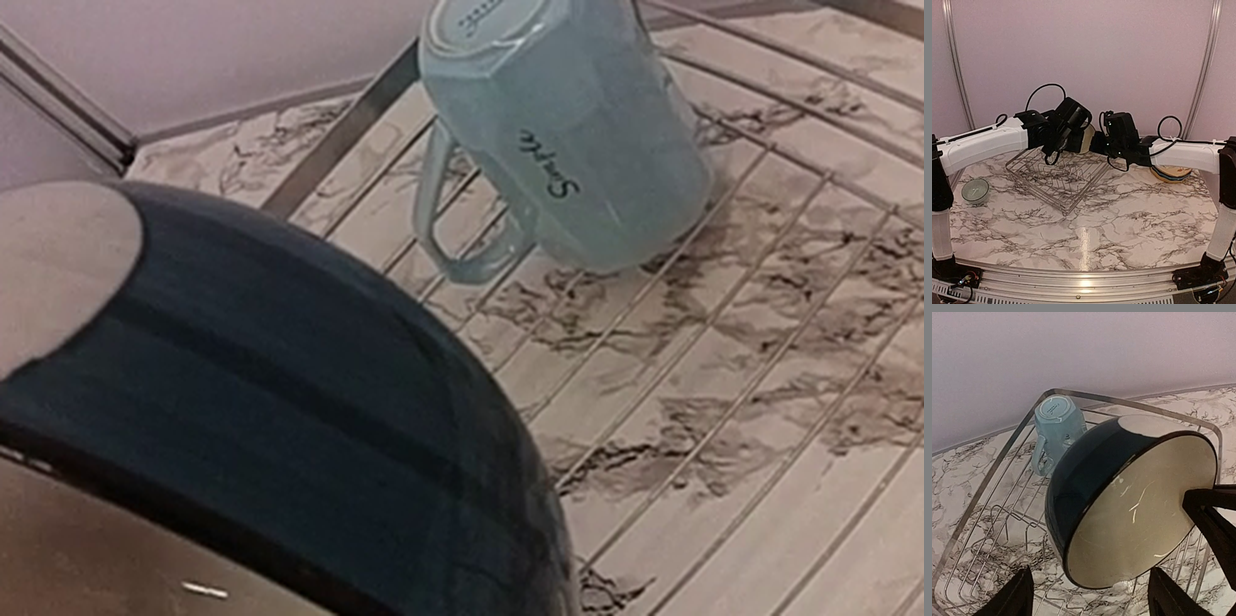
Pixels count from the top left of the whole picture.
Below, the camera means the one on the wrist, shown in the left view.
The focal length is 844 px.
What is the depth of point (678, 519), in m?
0.294
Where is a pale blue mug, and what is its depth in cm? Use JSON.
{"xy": [563, 116], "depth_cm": 26.5}
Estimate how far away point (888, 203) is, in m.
0.314
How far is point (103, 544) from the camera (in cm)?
12.0
